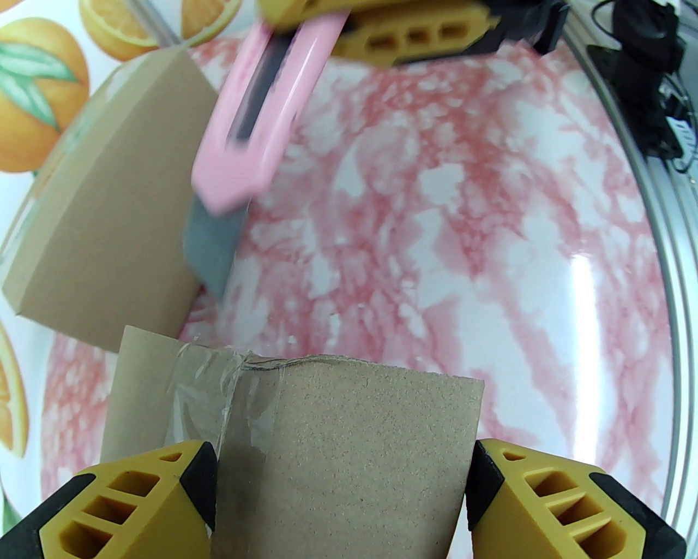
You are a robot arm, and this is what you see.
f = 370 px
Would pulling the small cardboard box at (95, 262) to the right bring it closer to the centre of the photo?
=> yes
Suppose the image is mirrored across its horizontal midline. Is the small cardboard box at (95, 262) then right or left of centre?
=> left
